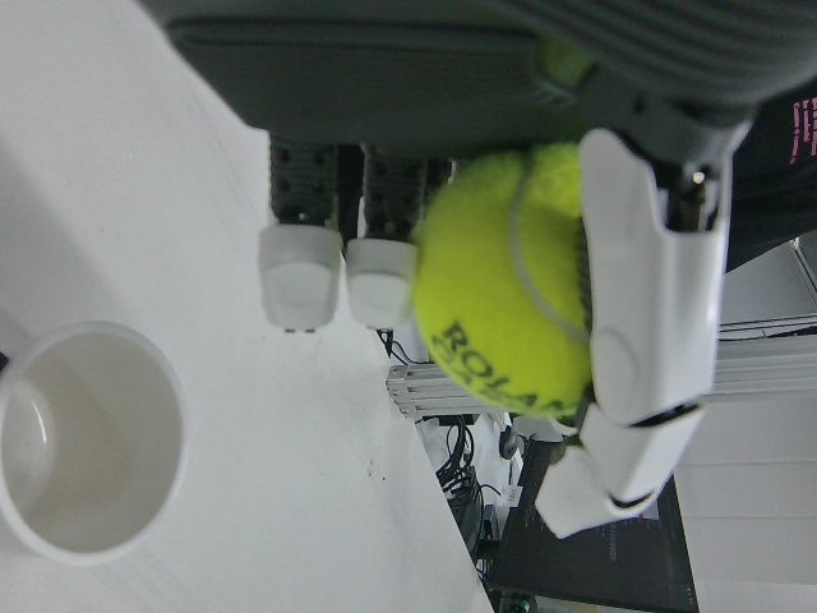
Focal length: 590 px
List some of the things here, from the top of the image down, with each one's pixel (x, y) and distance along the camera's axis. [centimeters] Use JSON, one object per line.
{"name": "white cup", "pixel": [92, 428], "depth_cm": 28.6}
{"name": "black computer monitor", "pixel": [642, 562], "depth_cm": 94.1}

